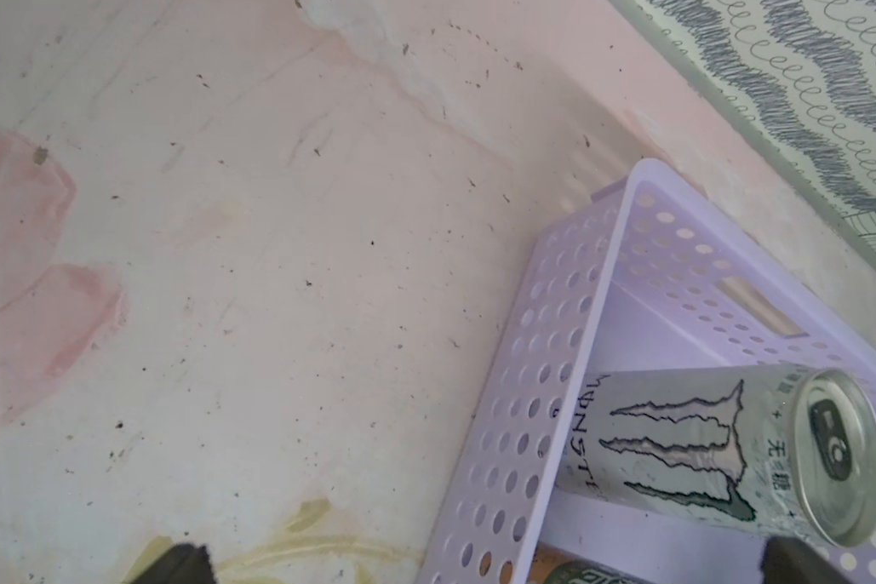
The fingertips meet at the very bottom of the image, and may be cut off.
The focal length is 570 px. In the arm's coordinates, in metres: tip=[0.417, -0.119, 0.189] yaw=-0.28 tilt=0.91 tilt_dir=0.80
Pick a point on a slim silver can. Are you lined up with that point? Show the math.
Slim silver can: pixel (748, 449)
Spot straight below the gripper: (268, 494)
Gap right in the picture: about 0.123 m
Gap up in the picture: about 0.017 m
Picture right, in the arm's axes = (cos(yaw), sin(yaw)) = (cos(-0.28), sin(-0.28)) = (0.961, -0.276)
Picture up, in the arm's axes = (-sin(yaw), cos(yaw)) = (0.276, 0.961)
Move = gap right * picture right + gap up * picture up = 0.123 * (0.961, -0.276) + 0.017 * (0.276, 0.961) = (0.123, -0.018) m
Goal = tip + move = (0.417, -0.119) + (0.123, -0.018) = (0.540, -0.137) m
Distance to move = sqrt(0.123^2 + (-0.018)^2) = 0.124 m
Lined up (within 0.02 m)? 0.124 >= 0.02, so no
